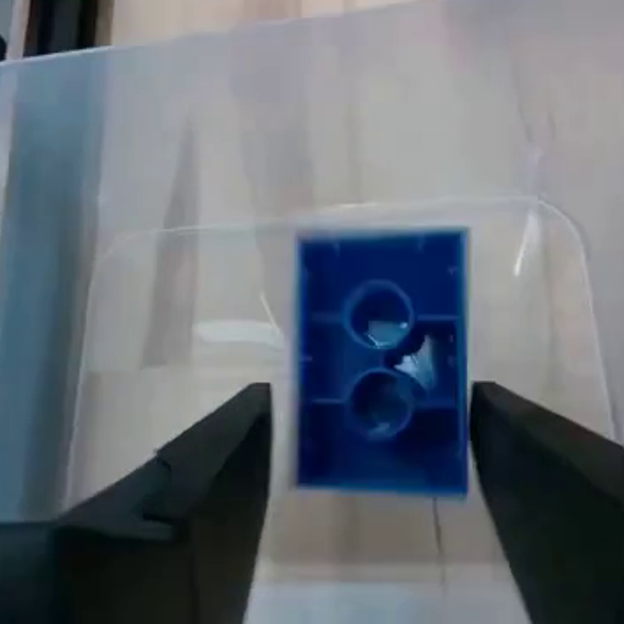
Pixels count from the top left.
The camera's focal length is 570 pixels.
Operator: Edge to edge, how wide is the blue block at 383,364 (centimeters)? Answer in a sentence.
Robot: The real-world width of the blue block at 383,364 is close to 3.3 cm.
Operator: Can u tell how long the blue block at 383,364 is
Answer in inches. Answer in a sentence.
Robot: The actual length of the blue block at 383,364 is close to 2.0 in.
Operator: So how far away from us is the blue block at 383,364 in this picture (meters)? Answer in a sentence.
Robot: Looking through the camera, the blue block at 383,364 is about 0.111 m away.
